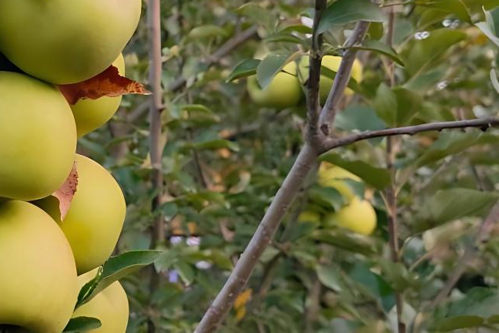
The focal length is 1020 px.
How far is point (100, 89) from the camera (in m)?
0.52
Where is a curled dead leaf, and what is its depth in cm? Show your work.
Position in the image: (102, 86)
Edge pixels: (61, 91), (142, 84)
Size in pixels = sqrt((142 - 61)**2 + (91 - 84)**2) = 81 px
Physical size ~ 4.2 cm
Depth = focal length * physical size / size in pixels = 1020 * 4.2 / 81 = 52.9 cm
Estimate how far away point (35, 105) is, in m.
0.47
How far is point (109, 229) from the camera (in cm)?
53.8
